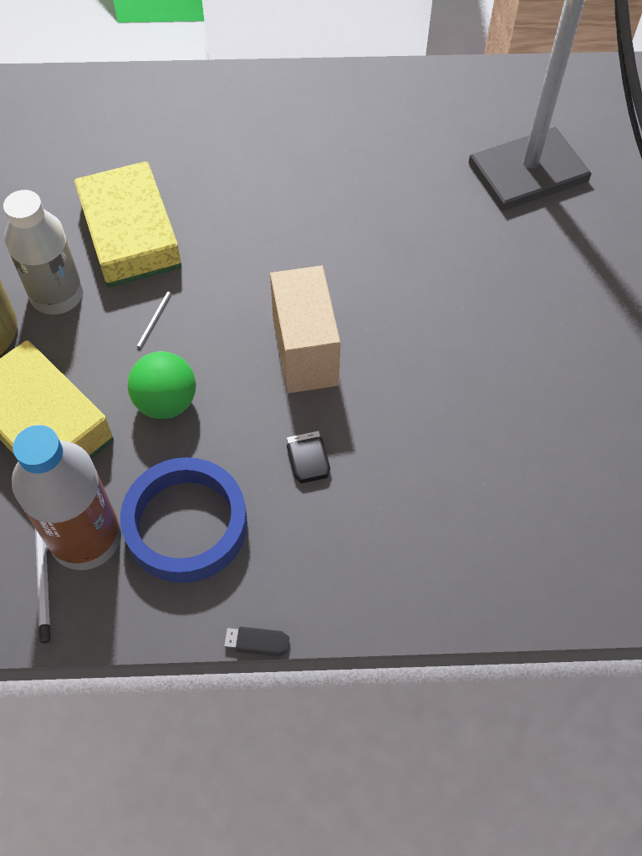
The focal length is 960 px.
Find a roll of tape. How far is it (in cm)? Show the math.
Pixel: (169, 478)
Opposite edges: (127, 544), (243, 495)
Size in pixels = √((243 - 127)² + (544 - 495)²) = 126 px
Real size ≈ 9.8 cm
Distance from the camera = focal length × real size / size in pixels = 960 × 9.8 / 126 = 74.7 cm
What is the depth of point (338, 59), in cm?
104.5
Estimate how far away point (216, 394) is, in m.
0.838
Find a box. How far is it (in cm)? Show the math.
Pixel: (305, 328)
Opposite edges: (295, 269), (317, 388)
Size in pixels = √((317 - 295)² + (388 - 269)²) = 121 px
Real size ≈ 10.3 cm
Distance from the camera = focal length × real size / size in pixels = 960 × 10.3 / 121 = 81.7 cm
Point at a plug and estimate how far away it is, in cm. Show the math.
Pixel: (308, 457)
Opposite edges: (290, 461), (325, 453)
Size in pixels = √((325 - 290)² + (461 - 453)²) = 36 px
Real size ≈ 3.0 cm
Distance from the camera = focal length × real size / size in pixels = 960 × 3.0 / 36 = 80.0 cm
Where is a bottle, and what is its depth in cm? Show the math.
Pixel: (41, 254)
Opposite edges: (13, 263), (66, 240)
Size in pixels = √((66 - 13)² + (263 - 240)²) = 58 px
Real size ≈ 4.9 cm
Distance from the camera = focal length × real size / size in pixels = 960 × 4.9 / 58 = 81.1 cm
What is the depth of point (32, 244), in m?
0.800
